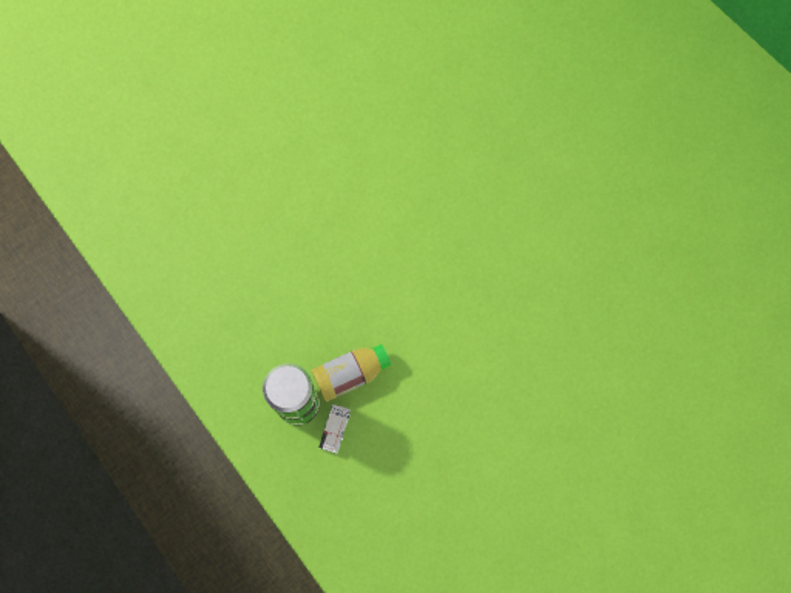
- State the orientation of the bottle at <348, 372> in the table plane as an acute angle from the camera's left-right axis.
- 26 deg
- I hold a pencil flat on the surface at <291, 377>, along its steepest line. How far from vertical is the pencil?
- 89 deg
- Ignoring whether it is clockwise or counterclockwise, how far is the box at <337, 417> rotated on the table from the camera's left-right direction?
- 73 deg
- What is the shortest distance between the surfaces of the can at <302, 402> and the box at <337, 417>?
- 16 millimetres
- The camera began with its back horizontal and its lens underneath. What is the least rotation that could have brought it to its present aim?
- 18 deg
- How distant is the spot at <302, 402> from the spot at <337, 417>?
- 122 millimetres
